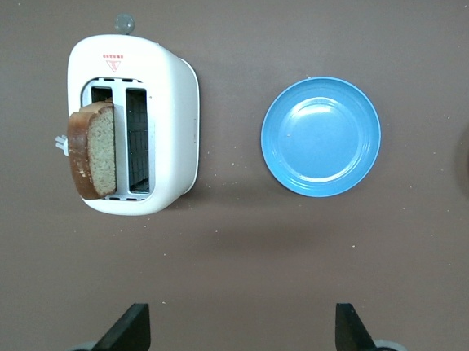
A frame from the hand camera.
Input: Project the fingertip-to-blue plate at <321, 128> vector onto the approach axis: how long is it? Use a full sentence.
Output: Moving straight along its axis, the tool tip reaches the level of the blue plate after 38.4 cm.
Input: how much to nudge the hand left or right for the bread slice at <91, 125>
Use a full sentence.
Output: The lateral offset of the bread slice at <91, 125> from the gripper fingertips is 16.9 cm left.
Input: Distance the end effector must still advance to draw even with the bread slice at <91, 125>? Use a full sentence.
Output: The bread slice at <91, 125> lies ahead of the gripper tips, along the gripper axis, by 17.3 cm.
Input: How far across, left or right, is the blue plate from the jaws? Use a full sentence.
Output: The left/right gap between the gripper fingers and the blue plate measures 10.8 cm right.
